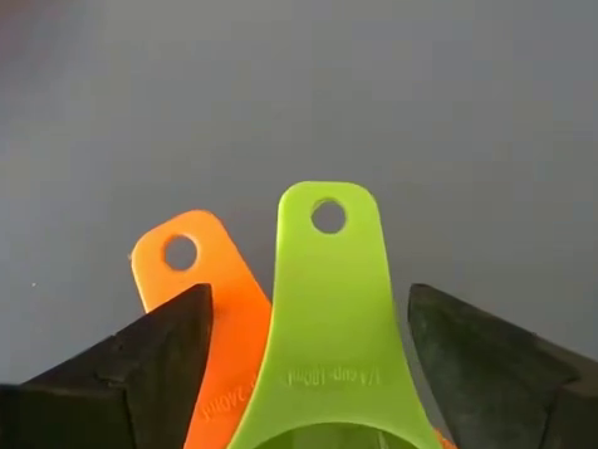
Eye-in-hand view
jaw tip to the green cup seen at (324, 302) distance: 0.4 cm
